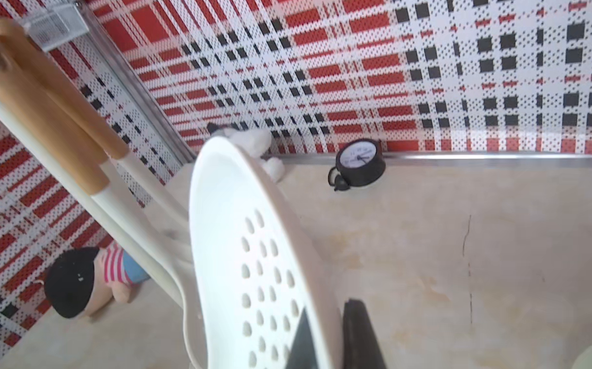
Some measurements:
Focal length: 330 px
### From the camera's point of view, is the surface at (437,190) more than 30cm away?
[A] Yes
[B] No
A

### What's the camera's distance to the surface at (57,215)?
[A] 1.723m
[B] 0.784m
B

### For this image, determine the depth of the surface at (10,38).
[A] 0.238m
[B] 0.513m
A

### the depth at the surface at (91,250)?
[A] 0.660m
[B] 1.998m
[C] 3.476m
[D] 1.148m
A

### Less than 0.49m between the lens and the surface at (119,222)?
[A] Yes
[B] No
A

